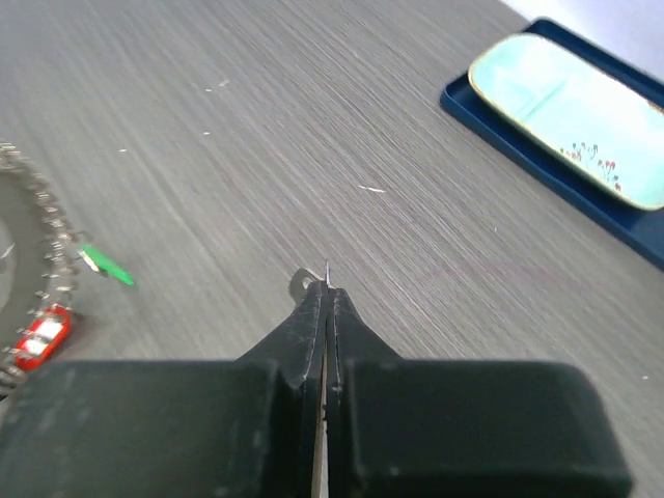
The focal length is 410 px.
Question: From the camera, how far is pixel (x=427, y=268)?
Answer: approximately 32.4 cm

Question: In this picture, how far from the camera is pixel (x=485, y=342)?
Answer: approximately 30.0 cm

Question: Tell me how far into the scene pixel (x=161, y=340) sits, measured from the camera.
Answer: approximately 28.0 cm

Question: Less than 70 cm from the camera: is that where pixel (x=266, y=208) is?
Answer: yes

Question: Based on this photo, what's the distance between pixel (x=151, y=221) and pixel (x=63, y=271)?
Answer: approximately 11.6 cm

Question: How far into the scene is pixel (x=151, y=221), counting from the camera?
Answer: approximately 32.2 cm

